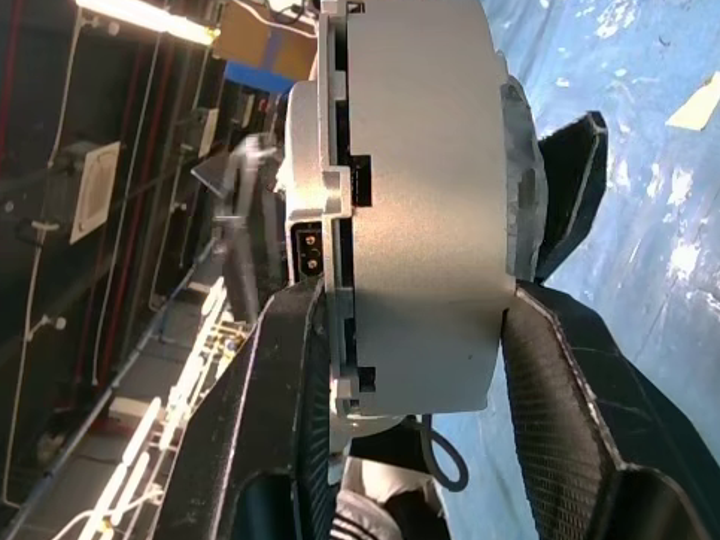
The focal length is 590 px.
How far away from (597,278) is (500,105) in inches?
8.13

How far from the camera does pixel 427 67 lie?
3.92 inches

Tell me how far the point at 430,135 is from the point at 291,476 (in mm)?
57

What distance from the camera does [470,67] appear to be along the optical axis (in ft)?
0.326

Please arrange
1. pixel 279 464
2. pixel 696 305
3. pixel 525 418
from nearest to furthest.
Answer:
pixel 279 464 < pixel 525 418 < pixel 696 305

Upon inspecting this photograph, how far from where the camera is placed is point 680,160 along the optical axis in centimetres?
24.4

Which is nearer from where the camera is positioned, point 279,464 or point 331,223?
point 279,464

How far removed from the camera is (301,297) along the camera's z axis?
87mm

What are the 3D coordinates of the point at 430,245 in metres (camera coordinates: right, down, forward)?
(0.011, -0.004, 0.092)

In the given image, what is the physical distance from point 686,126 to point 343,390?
21.5 centimetres

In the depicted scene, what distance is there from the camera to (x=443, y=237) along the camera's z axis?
92 millimetres

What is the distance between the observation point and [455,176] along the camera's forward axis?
3.65 inches

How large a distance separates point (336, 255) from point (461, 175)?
0.024 m

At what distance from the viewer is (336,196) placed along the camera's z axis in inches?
3.70

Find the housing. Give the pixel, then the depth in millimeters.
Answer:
(404, 203), 92 millimeters

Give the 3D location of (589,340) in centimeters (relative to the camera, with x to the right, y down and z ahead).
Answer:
(2.9, 0.9, 7.4)

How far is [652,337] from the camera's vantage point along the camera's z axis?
0.233m
